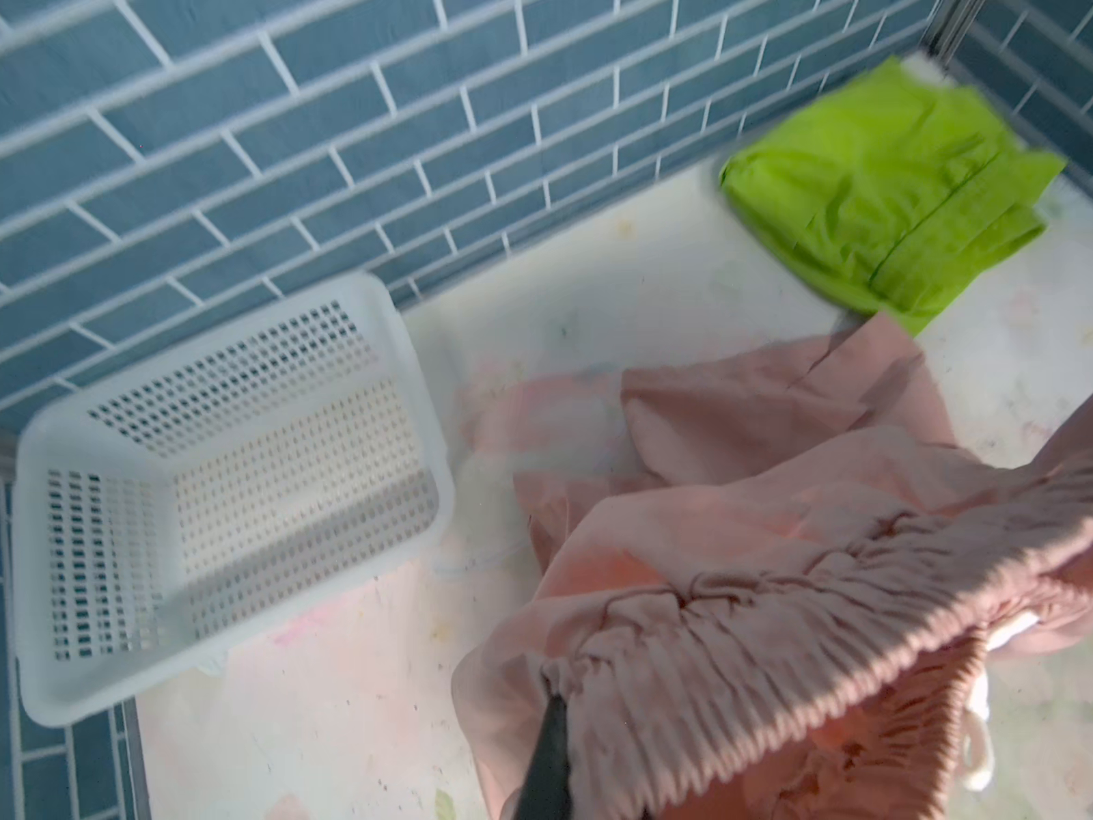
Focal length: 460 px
**Question:** At what distance from the camera does the green cloth near (x=891, y=186) appear? Report lengths in cm.
**Answer:** 49.8cm

**Question:** Tell me the width of the green cloth near (x=891, y=186) in the real world. Report lengths in cm.
**Answer:** 26.6cm

**Question:** Looking at this photo, what's the depth of the white basket near (x=236, y=480)? Report lengths in cm.
**Answer:** 49.1cm

